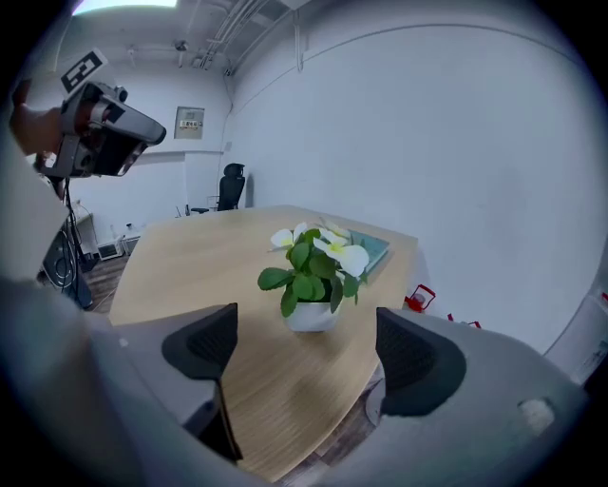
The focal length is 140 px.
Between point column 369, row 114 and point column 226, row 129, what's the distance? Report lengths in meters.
2.33
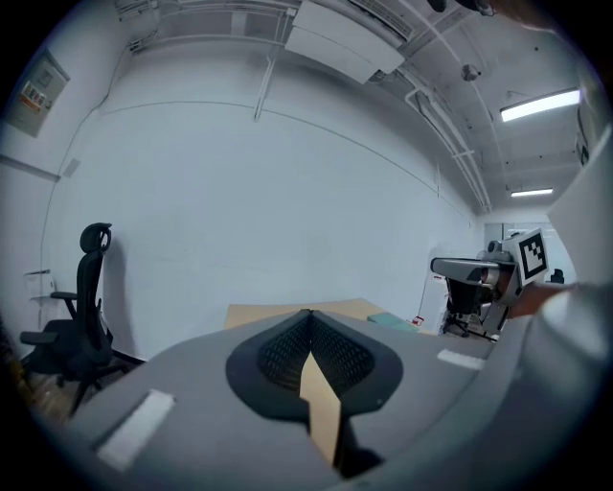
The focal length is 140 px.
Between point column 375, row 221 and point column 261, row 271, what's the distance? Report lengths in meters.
0.99
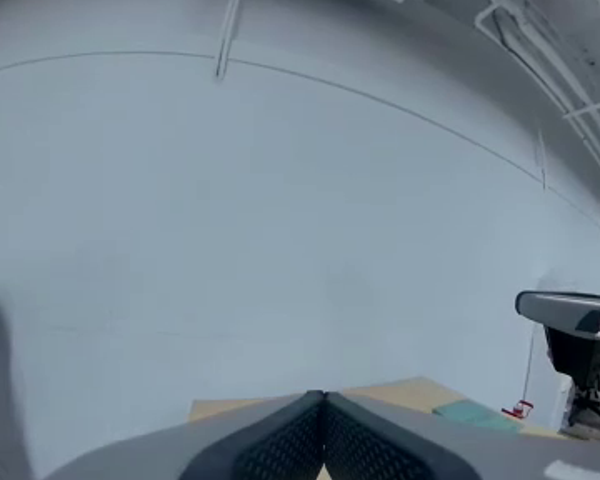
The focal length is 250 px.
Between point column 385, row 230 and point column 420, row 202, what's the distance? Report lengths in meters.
0.26
